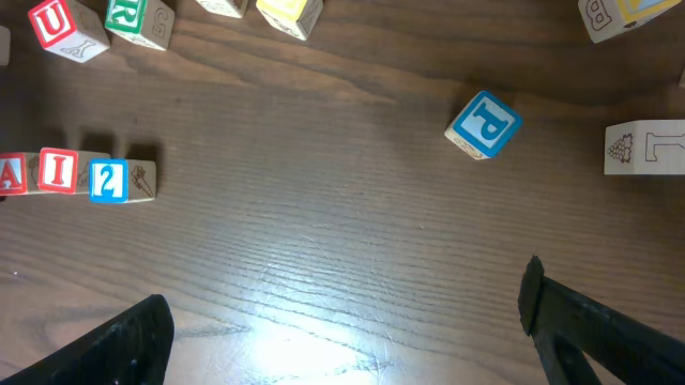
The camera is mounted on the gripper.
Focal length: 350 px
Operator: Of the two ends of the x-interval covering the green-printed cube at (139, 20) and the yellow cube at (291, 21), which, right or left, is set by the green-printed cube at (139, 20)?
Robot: Left.
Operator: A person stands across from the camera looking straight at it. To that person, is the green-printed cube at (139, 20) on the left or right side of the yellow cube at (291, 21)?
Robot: Right.
